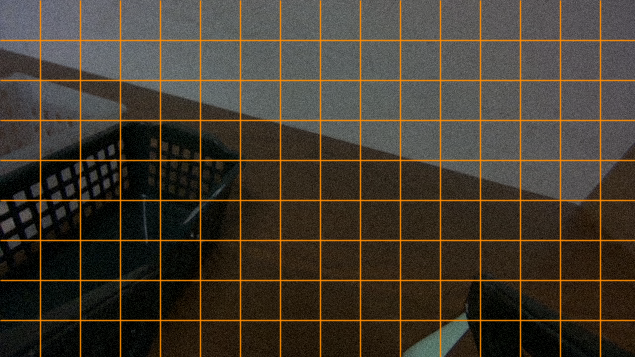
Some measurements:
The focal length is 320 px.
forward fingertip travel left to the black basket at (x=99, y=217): 18.8 centimetres
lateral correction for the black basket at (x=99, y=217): left by 20.6 centimetres
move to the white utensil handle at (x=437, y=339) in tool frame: right by 11.2 centimetres, down by 18.7 centimetres, forward by 13.4 centimetres
